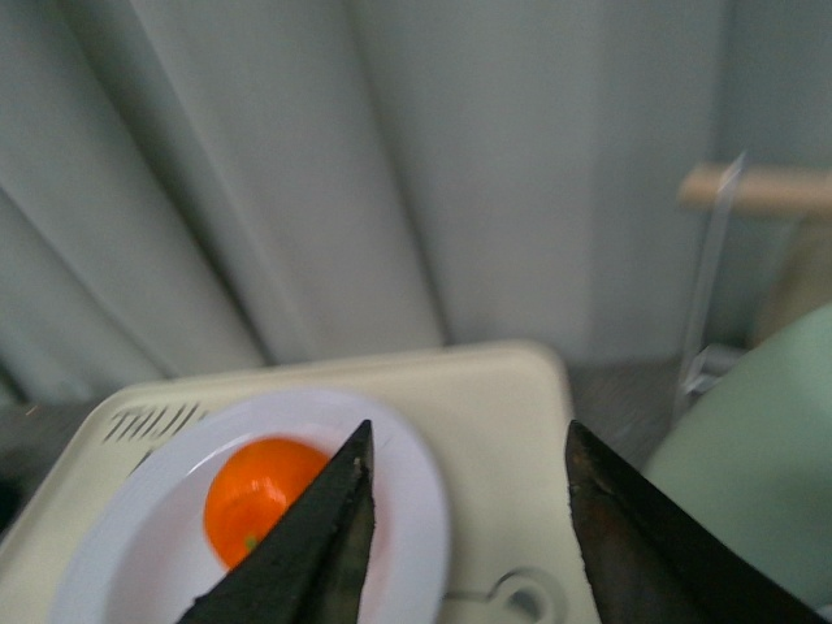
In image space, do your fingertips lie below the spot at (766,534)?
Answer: no
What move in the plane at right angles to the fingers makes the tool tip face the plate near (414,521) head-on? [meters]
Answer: left: 0.010, then down: 0.171
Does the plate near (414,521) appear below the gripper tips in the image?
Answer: yes
